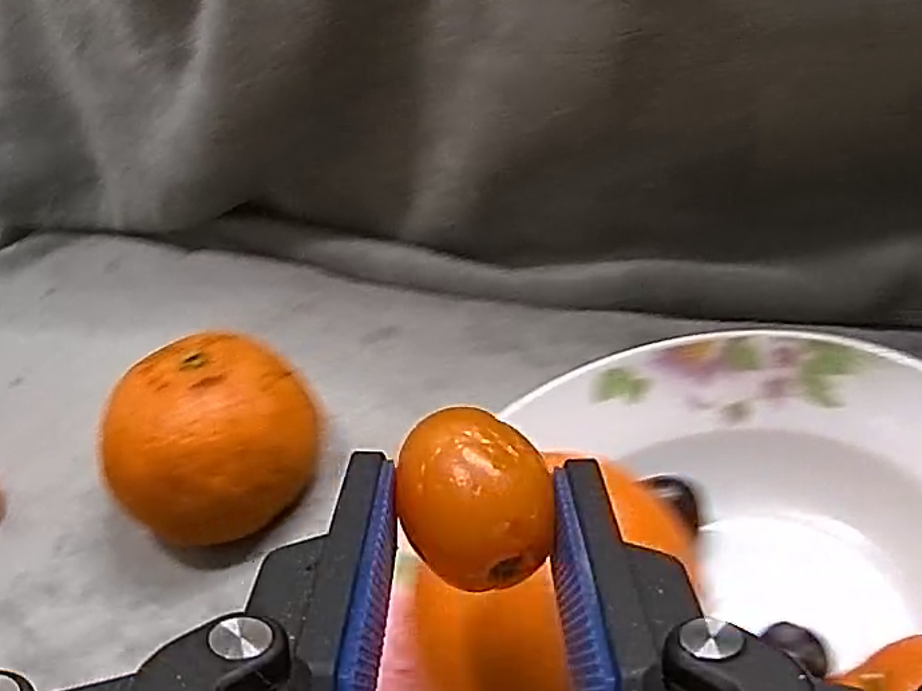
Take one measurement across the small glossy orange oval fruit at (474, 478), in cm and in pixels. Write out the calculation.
Actual size ≈ 2.7 cm
Edges: (474, 409), (474, 591)
Size in the image = 591 - 409 = 182 px
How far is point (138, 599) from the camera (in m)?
0.24
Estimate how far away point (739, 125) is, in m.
0.24
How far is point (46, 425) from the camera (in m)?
0.33
